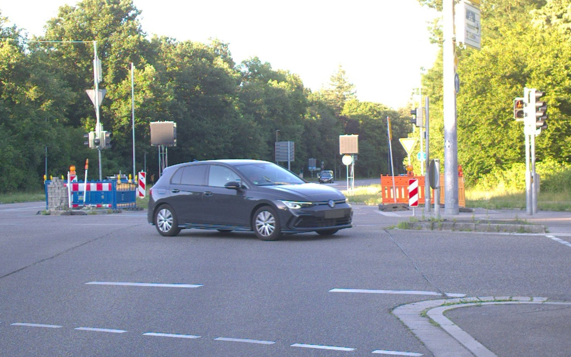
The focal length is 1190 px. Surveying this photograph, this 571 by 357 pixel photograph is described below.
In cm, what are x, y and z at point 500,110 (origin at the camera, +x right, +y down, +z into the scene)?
(1074, -337, 5961)

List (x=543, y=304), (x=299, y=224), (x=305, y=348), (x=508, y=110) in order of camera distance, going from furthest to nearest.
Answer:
(x=508, y=110)
(x=299, y=224)
(x=543, y=304)
(x=305, y=348)

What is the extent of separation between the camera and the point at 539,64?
6115cm

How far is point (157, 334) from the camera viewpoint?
406 inches

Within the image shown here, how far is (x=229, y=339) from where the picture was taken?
1006cm

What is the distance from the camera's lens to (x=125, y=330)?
10.5 meters

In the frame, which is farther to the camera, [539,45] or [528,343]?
[539,45]

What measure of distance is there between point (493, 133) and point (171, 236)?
3992 centimetres

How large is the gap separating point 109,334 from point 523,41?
187 feet

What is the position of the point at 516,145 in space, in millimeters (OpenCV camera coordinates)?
(11522, -1664, 59634)

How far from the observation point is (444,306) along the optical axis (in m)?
12.2

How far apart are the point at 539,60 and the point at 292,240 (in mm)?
42528

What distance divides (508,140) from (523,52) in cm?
522

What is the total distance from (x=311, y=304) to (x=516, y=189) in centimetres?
4234

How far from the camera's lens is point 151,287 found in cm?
1397

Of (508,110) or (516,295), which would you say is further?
(508,110)

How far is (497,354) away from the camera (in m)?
9.33

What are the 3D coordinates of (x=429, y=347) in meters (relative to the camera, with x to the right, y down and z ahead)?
(1.16, 1.34, 9.58)

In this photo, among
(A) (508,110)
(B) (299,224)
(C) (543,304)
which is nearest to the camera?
(C) (543,304)

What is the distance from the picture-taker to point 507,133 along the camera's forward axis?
59703 millimetres

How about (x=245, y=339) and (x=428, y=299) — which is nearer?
(x=245, y=339)

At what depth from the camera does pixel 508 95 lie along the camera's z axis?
59.9m

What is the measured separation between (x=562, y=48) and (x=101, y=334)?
180ft
